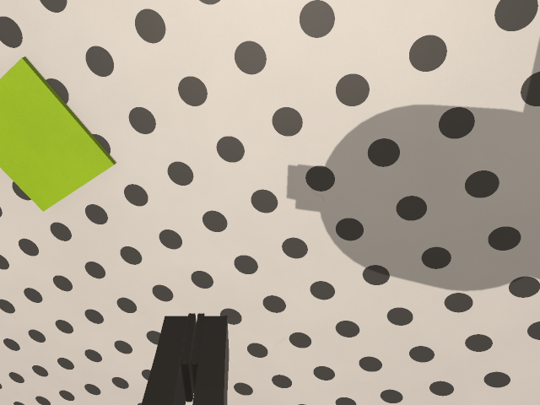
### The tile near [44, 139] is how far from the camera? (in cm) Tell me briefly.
In this image, the depth of the tile near [44, 139] is roughly 21.2 centimeters.

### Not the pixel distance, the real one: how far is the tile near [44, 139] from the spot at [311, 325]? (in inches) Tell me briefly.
Straight-line distance, the tile near [44, 139] to the spot at [311, 325]: 6.5 inches.

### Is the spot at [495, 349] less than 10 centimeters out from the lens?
no

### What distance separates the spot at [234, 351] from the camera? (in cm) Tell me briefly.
Seen from the camera, the spot at [234, 351] lies at a depth of 27.0 centimeters.

